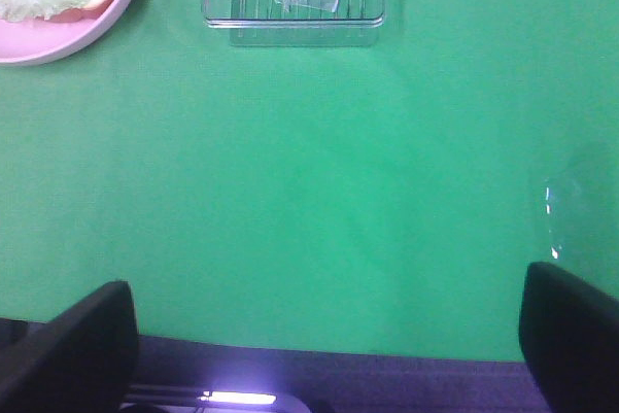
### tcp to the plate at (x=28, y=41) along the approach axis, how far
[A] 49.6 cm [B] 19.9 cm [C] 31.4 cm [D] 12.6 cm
[C]

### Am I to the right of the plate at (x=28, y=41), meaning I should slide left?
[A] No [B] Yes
[B]

